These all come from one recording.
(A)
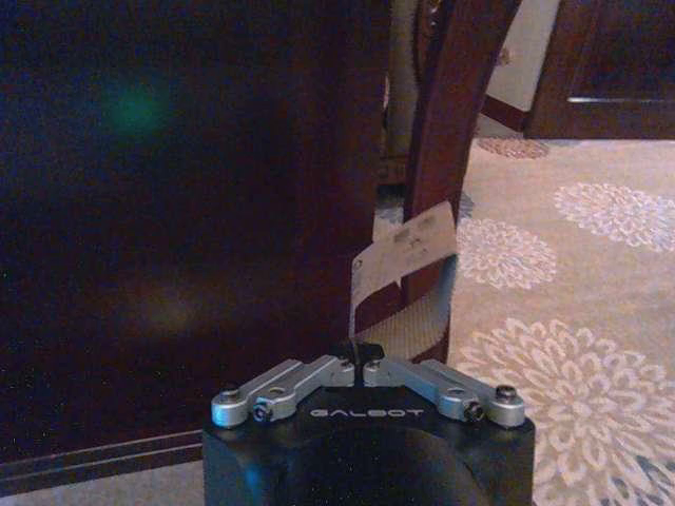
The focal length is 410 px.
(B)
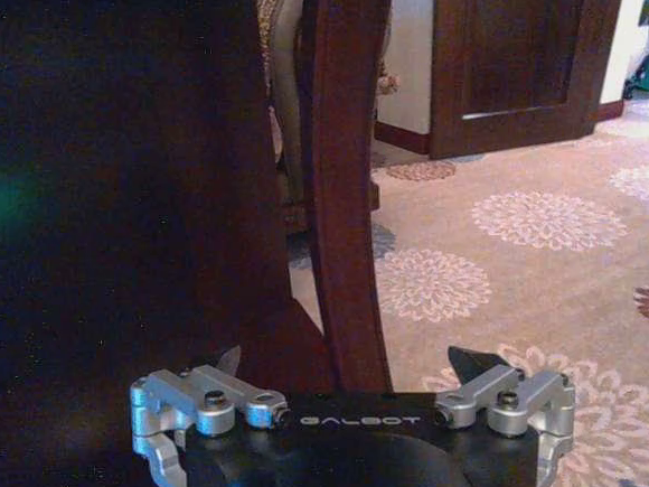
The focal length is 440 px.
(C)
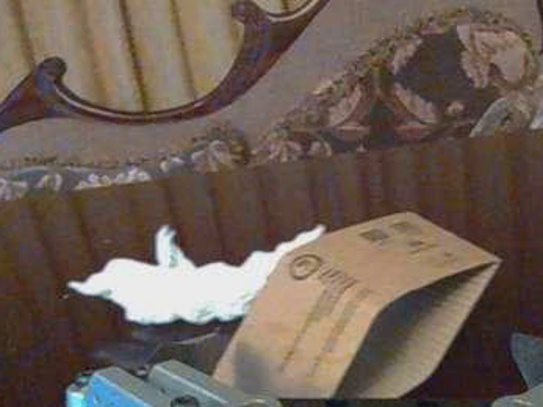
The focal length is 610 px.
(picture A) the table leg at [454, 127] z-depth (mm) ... 472
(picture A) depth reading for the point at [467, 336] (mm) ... 846
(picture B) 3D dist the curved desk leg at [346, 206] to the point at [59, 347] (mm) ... 494
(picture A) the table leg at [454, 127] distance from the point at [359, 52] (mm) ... 364
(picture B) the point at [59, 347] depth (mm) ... 644
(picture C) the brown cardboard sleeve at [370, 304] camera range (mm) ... 204
